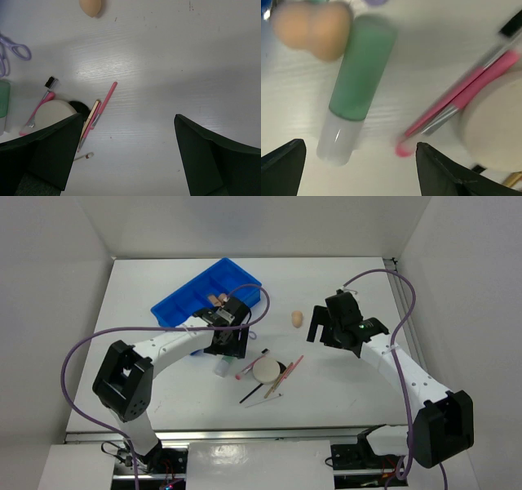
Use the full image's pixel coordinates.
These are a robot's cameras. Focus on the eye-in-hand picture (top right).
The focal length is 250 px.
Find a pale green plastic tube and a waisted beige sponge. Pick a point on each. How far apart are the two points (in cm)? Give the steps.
Pale green plastic tube: pixel (361, 75), depth ~ 17.6 cm
Waisted beige sponge: pixel (310, 27), depth ~ 16.0 cm
Gap in the image plane ~ 4.3 cm
Depth gap = 17.6 - 16.0 = 1.6 cm
Total distance = sqrt(gap in the image plane**2 + depth gap**2) = sqrt(4.3**2 + 1.6**2) = 4.6 cm
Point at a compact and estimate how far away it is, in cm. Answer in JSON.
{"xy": [512, 126], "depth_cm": 19.5}
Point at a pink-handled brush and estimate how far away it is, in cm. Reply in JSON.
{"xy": [470, 87], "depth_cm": 19.8}
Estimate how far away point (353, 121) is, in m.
0.192
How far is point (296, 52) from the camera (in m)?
0.196
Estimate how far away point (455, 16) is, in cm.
18.1
